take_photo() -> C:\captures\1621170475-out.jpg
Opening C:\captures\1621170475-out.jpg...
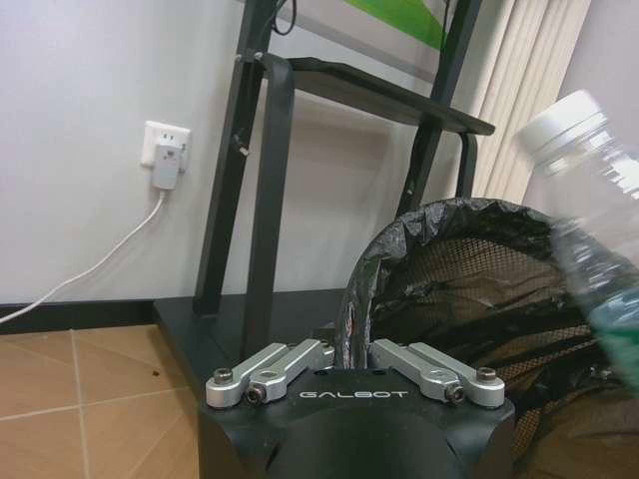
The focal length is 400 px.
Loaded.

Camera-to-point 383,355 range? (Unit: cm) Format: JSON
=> {"answer_cm": 17.0}
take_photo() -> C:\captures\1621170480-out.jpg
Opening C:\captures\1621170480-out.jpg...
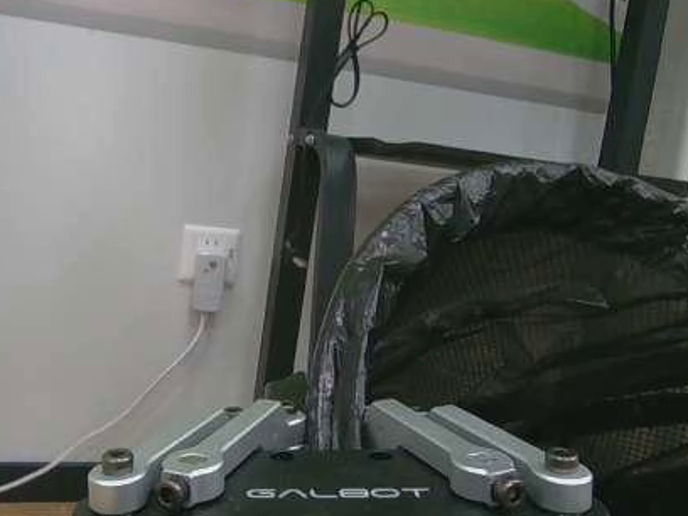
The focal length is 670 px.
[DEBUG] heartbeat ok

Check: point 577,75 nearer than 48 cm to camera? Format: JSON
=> {"answer": false}
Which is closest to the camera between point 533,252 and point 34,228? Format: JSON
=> {"answer": "point 533,252"}
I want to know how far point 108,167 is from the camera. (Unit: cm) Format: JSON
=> {"answer_cm": 90.5}
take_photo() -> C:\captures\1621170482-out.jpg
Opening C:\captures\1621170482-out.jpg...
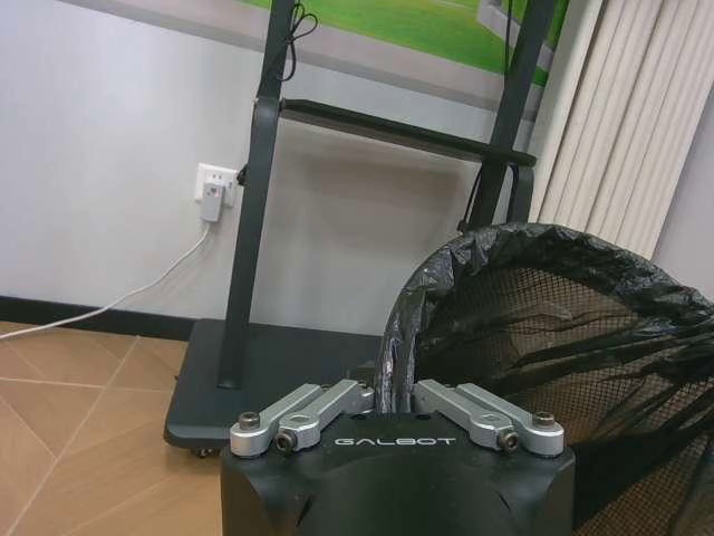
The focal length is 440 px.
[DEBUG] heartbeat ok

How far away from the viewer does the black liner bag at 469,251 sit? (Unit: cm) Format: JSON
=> {"answer_cm": 22.5}
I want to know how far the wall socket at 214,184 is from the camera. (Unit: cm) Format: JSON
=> {"answer_cm": 97.8}
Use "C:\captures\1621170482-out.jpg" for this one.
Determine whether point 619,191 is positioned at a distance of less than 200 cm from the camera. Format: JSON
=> {"answer": true}
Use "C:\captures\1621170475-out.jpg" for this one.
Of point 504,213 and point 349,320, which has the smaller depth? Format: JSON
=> {"answer": "point 349,320"}
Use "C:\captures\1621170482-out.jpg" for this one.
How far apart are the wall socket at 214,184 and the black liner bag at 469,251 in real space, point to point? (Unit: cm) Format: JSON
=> {"answer_cm": 86.4}
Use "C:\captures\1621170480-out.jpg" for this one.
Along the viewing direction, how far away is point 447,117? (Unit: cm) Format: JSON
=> {"answer_cm": 107.5}
